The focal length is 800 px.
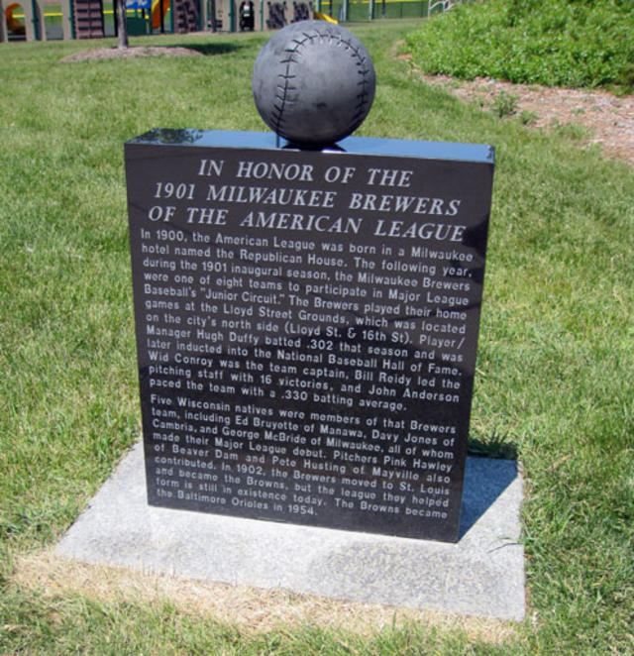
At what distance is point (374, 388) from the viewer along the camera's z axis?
3.09m

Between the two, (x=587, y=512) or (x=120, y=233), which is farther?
(x=120, y=233)

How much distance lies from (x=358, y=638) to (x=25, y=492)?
1.60m

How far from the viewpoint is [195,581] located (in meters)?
2.97

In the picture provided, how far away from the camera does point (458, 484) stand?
3119 millimetres

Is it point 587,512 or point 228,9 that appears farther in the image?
point 228,9

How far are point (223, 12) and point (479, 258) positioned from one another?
37.9 m

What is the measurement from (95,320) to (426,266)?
272 cm

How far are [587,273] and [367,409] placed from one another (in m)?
3.22

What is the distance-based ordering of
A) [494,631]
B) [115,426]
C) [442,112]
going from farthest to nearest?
[442,112]
[115,426]
[494,631]

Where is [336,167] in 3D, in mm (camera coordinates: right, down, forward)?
(69, -574, 2852)

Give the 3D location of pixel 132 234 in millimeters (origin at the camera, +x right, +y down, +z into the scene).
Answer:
(-717, -363, 3086)

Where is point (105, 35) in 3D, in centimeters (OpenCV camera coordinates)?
(-911, -1261, 3425)

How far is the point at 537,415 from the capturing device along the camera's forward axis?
4.04 meters

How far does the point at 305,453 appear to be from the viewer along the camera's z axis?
10.6 feet

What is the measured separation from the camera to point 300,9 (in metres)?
39.0

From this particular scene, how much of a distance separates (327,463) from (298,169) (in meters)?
1.17

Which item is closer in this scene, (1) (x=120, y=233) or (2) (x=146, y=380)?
(2) (x=146, y=380)

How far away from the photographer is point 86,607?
2.80 meters

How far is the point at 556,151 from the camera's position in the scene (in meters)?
8.91

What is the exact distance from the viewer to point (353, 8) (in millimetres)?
55344

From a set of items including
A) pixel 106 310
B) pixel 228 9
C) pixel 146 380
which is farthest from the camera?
pixel 228 9

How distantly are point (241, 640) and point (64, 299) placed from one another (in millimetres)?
3094
